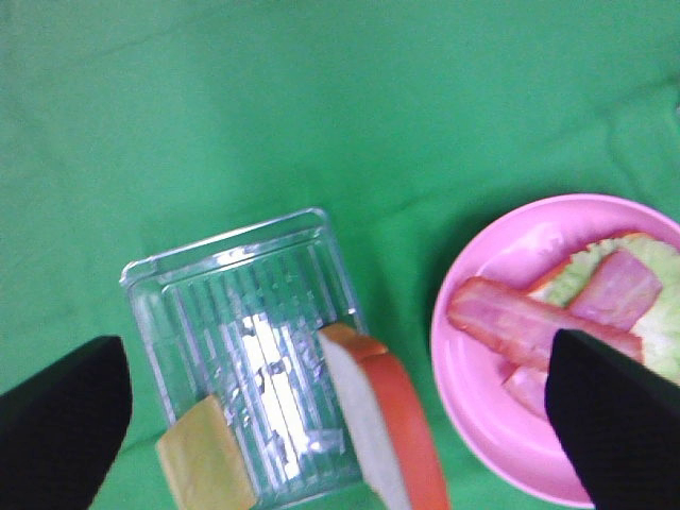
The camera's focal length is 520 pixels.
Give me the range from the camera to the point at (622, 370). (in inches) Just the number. 3.8
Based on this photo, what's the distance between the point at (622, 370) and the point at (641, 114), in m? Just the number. 0.357
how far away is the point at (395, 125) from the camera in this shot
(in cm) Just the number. 38.3
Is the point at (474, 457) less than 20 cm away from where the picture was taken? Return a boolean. False
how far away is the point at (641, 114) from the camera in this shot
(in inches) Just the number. 15.3
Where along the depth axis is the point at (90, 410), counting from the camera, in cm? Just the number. 10.3
